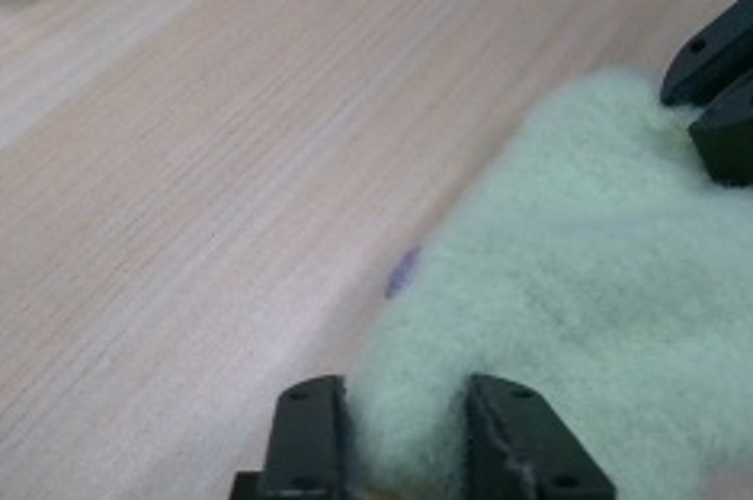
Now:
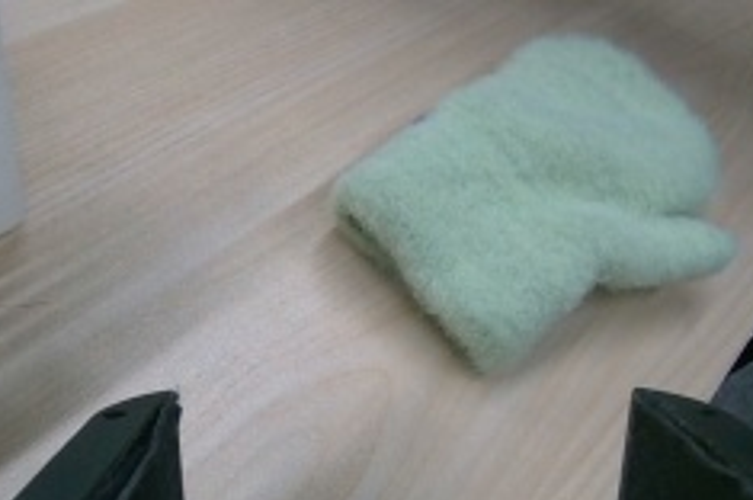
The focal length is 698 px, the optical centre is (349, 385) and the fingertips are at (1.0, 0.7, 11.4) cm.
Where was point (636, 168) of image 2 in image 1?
[734, 274]
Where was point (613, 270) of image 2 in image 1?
[729, 460]
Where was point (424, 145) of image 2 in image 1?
[422, 328]
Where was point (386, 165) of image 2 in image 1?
[383, 387]
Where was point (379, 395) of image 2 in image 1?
out of view
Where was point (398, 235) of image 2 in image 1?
[411, 491]
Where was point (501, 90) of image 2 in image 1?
[512, 208]
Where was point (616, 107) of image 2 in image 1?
[684, 176]
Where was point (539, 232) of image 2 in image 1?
[602, 425]
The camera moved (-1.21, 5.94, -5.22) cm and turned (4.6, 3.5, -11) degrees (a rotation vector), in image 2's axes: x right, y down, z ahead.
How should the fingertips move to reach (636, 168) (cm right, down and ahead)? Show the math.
Match in image 1: (734, 274)
Lens distortion: small
Corrected for the turn = (734, 274) rotated by (-4.6, -3.5, 11) degrees = (687, 402)
Disparity in y = 402 - 168 = 234 px
Pixels from centre = 402 - 385 = 17 px
Depth = (focal length * move down - pixels from centre * move ahead) / disparity = (698 * 5.94 - 17 * (-5.22)) / 234 = (4146.12 - (-88.74)) / 234 = 4234.86 / 234 = 18.1 cm
Right of the camera = (x - centre x) * depth / focal length = (636 - 349) * 18.1 / 698 = 7.4 cm
Down from the camera = (y - centre y) * depth / focal length = (168 - 385) * 18.1 / 698 = -5.6 cm
From the fingertips = (right, down, depth) - fingertips = (7.4, -5.6, 18.1) - (1.0, 0.7, 11.4) = (6.4, -6.3, 6.7) cm
Would closing now pinch that exact spot? no
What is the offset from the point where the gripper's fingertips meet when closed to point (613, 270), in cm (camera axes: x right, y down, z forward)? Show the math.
Match in image 1: (729, 460)
Lens distortion: small
Corrected for the turn = (729, 460) rotated by (-4.6, -3.5, 11) degrees = (655, 580)
Disparity in y = 580 - 270 = 310 px
Pixels from centre = 580 - 385 = 195 px
Depth = (focal length * move down - pixels from centre * move ahead) / disparity = (698 * 5.94 - 195 * (-5.22)) / 310 = (4146.12 - (-1017.9)) / 310 = 5164.02 / 310 = 16.7 cm
Right of the camera = (x - centre x) * depth / focal length = (613 - 349) * 16.7 / 698 = 6.3 cm
Down from the camera = (y - centre y) * depth / focal length = (270 - 385) * 16.7 / 698 = -2.8 cm
From the fingertips = (right, down, depth) - fingertips = (6.3, -2.8, 16.7) - (1.0, 0.7, 11.4) = (5.3, -3.5, 5.3) cm
Would closing now pinch that exact spot? no
